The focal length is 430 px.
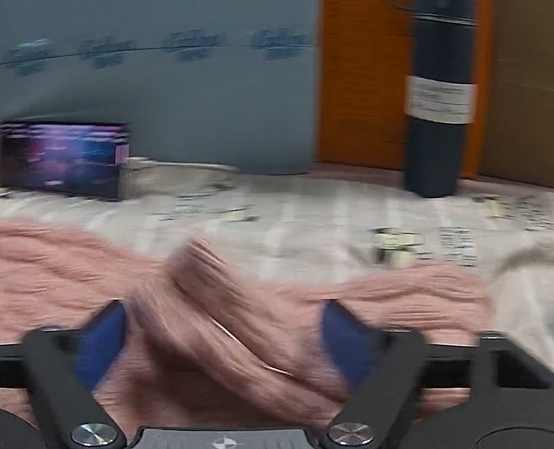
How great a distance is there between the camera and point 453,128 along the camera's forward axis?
1.288ft

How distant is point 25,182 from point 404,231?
36.3 centimetres

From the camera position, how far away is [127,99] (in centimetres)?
40.6

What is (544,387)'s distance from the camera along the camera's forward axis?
7.3cm

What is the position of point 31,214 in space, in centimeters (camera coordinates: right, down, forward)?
(-22.0, -0.7, 35.2)

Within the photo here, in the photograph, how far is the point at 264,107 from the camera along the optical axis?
43.0 cm

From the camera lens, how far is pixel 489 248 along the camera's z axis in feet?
0.965

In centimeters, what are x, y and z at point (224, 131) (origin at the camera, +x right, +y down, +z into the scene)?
(-5.2, -9.4, 43.4)

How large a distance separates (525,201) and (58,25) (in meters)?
0.511

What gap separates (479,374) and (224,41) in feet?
1.284

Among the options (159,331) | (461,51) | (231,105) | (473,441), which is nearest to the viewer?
(473,441)

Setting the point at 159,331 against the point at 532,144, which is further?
the point at 532,144

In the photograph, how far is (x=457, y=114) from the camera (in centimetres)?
38.6

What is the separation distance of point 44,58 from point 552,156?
580mm

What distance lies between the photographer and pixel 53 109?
1.306 feet

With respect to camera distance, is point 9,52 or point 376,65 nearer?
point 9,52

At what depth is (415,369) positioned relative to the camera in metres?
0.077

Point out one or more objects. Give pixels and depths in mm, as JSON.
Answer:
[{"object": "sleeve", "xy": [225, 317], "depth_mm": 126}]
